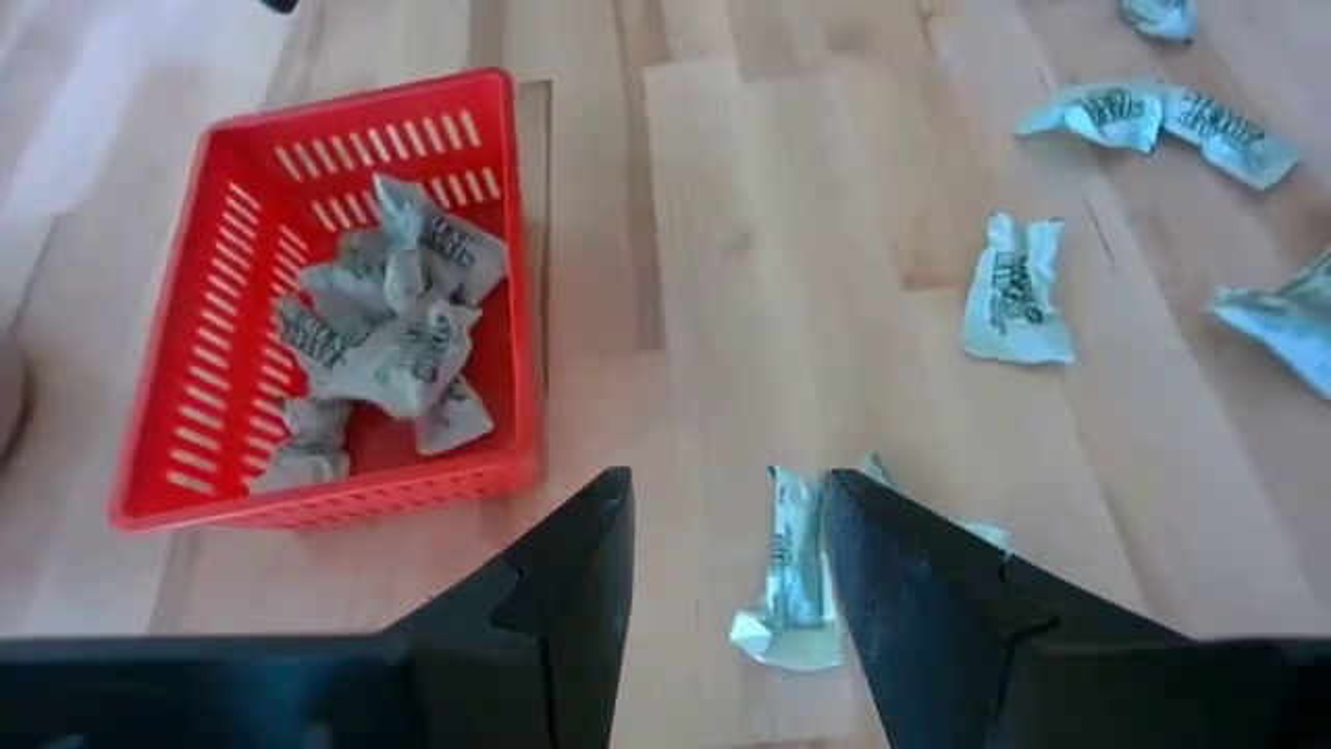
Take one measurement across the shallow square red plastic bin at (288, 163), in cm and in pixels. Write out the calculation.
Real size: about 11.3 cm
Edges: (157, 318), (524, 288)
Size in pixels = sqrt((524 - 157)^2 + (318 - 288)^2) = 368 px
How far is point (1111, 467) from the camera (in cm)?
20.9
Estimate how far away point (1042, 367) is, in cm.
22.6
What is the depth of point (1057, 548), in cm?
20.0
